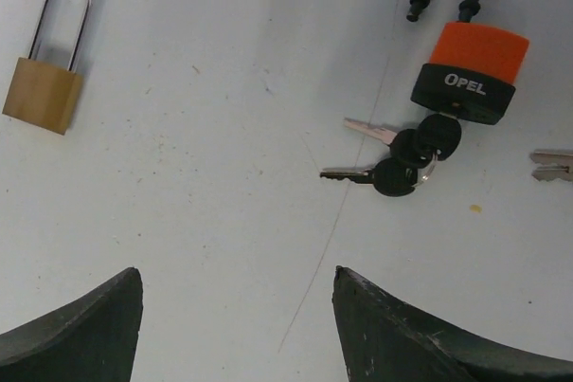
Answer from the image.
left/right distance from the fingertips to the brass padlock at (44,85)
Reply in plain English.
0.140 meters left to line up with the brass padlock at (44,85).
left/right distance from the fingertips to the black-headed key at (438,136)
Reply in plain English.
0.104 meters right to line up with the black-headed key at (438,136).
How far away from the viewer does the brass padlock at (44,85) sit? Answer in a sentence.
The camera is 0.292 meters from the brass padlock at (44,85).
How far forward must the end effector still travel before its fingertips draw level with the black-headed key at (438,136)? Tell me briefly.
Around 0.090 meters forward.
